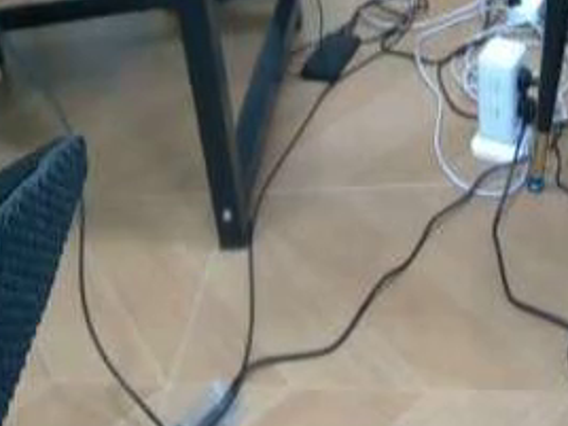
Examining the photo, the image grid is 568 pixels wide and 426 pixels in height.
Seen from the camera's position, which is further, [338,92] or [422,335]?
[338,92]

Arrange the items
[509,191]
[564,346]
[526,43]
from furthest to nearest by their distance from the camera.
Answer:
[526,43]
[509,191]
[564,346]

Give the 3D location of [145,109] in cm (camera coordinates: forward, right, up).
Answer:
(165.4, -33.3, 18.9)

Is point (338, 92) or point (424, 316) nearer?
point (424, 316)

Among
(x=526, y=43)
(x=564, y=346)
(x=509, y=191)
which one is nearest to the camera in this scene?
(x=564, y=346)

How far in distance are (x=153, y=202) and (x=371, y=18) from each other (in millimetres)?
720

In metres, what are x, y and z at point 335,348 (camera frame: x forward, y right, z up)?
(1.041, 0.080, -0.152)

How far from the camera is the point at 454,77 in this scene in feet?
4.926

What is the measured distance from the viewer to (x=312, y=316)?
43.14 inches

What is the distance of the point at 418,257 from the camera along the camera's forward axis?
1.140 metres

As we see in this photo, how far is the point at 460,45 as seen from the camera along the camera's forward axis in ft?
5.231

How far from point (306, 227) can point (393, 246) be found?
16.6cm

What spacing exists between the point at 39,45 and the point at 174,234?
989mm

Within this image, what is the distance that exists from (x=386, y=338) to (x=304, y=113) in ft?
1.895

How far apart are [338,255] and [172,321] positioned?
0.952ft

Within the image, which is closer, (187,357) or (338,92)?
(187,357)

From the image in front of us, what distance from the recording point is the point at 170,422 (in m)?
1.006

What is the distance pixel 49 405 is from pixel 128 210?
0.387 m

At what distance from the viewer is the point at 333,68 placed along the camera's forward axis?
5.251ft

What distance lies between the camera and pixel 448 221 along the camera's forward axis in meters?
1.187

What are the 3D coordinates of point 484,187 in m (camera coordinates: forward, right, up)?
(1.229, 0.364, 0.035)

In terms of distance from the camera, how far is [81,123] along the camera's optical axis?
5.449 feet

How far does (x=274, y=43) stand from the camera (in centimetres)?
161.5
